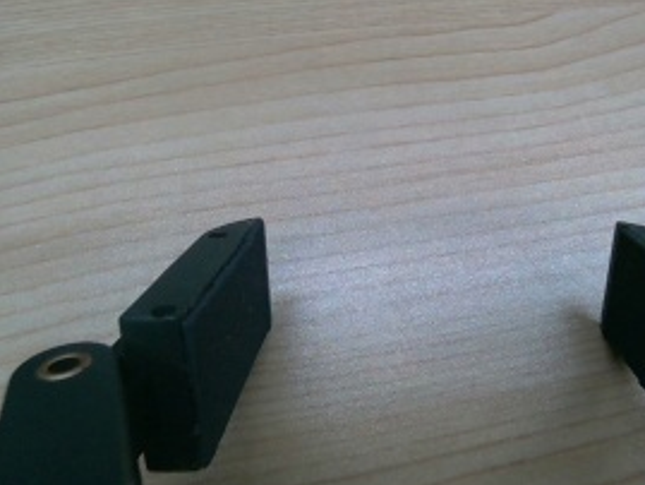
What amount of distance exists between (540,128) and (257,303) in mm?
87

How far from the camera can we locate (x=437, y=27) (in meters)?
0.147

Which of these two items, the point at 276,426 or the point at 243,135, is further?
the point at 243,135

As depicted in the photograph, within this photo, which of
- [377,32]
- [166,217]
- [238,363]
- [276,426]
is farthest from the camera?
[377,32]

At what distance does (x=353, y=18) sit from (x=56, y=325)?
0.366 feet

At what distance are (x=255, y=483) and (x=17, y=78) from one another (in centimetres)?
12.6

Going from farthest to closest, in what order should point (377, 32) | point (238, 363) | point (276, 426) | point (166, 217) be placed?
point (377, 32), point (166, 217), point (276, 426), point (238, 363)

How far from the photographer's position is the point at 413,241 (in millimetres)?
118

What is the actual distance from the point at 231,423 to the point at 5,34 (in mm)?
133

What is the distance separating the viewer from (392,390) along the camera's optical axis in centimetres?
10.5

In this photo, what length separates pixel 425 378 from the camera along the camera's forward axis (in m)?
0.105

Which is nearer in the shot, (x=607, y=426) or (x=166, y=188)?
(x=607, y=426)

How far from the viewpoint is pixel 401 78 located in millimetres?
140

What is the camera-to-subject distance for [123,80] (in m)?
0.149

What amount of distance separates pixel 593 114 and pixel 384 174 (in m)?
0.058

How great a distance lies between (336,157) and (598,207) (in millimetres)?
65

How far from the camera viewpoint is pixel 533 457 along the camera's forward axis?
0.095 metres

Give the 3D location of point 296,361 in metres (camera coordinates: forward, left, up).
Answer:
(0.109, 0.005, -0.024)

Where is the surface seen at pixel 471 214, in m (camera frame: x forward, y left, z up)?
(0.120, -0.035, 0.006)

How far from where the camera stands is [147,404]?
7.0cm

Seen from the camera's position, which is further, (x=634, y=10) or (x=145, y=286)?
(x=634, y=10)

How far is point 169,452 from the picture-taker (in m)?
0.071

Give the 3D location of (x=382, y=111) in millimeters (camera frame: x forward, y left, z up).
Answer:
(136, -16, 35)
